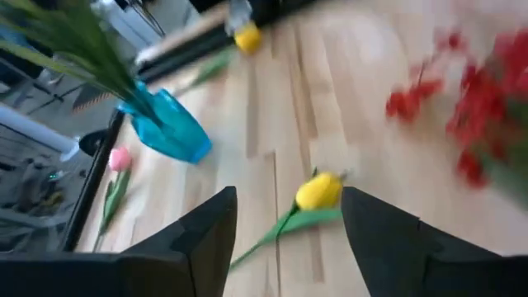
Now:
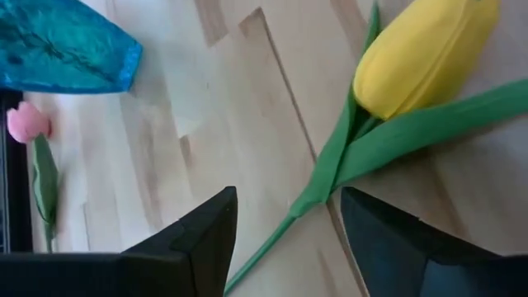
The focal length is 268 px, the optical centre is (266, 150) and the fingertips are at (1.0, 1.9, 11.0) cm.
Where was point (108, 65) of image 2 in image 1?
[192, 148]
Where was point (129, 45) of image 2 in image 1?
[205, 141]
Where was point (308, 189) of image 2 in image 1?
[269, 232]
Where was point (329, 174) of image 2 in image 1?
[279, 227]
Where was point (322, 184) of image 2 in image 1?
[275, 230]
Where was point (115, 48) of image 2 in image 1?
[198, 140]
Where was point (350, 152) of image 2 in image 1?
[289, 220]
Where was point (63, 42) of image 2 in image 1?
[174, 127]
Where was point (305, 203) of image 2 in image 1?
[265, 238]
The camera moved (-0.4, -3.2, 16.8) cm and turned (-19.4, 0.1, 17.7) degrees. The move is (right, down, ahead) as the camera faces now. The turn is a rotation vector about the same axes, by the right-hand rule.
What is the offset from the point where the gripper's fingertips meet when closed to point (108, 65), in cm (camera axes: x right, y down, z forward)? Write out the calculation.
Match in image 1: (192, 148)
Lens distortion: small
Without the rotation = (192, 148) rotated by (19.4, -0.1, -17.7) degrees = (177, 80)
Parallax in x = 177 − 108 = 69 px
Pixels from centre = 177 − 266 = -89 px
Depth = (focal length × move right − pixels from centre × move ahead) / parallax = (268 × (-0.4) − (-89) × 16.8) / 69 = (-107.2 − (-1495.2)) / 69 = 1388 / 69 = 20.1 cm
Right of the camera ≈ -12.0 cm
Down from the camera ≈ -6.5 cm
From the fingertips = (right, down, depth) − fingertips = (-12.0, -6.5, 20.1) − (1.0, 1.9, 11.0) = (-13.0, -8.4, 9.1) cm
Between the fingers? no
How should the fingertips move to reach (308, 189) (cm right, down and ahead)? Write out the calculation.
Match in image 1: (269, 232)
Lens distortion: small
Without the rotation = (269, 232) rotated by (19.4, -0.1, -17.7) degrees = (279, 136)
Parallax in y = 136 − 189 = -53 px
Pixels from centre = 136 − 150 = -14 px
Depth = (focal length × move down − pixels from centre × move ahead) / parallax = (268 × (-3.2) − (-14) × 16.8) / (-53) = (-857.6 − (-235.2)) / (-53) = -622.4 / (-53) = 11.7 cm
Right of the camera = (x − centre x) × depth / focal length = (308 − 266) × 11.7 / 268 = 1.8 cm
Down from the camera = (y − centre y) × depth / focal length = (189 − 150) × 11.7 / 268 = 1.7 cm
From the fingertips = (right, down, depth) − fingertips = (1.8, 1.7, 11.7) − (1.0, 1.9, 11.0) = (0.8, -0.2, 0.7) cm
Between the fingers? maybe
